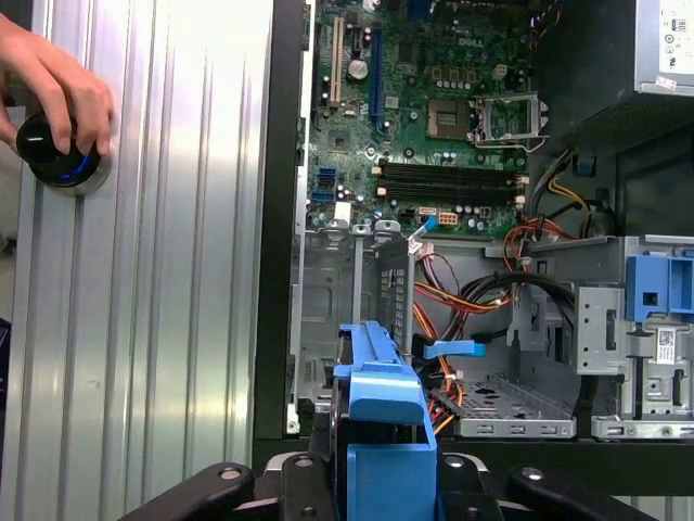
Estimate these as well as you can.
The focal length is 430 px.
Prompt: I want to know how far the round black knob at pixel (55, 152) is from the spot at pixel (125, 467). Roughly is fine.
Response: 31 centimeters

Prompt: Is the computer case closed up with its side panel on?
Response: No, it's open.

Prompt: Work out how far the round black knob at pixel (55, 152) is from the camera's viewpoint. Roughly is fine.
Response: 38 centimeters

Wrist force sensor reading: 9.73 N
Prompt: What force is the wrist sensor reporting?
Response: The wrist sensor is reporting 9.73 N.

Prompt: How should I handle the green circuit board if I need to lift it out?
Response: Hold it by its edges.

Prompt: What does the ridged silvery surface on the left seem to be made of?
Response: Metal, probably aluminium.

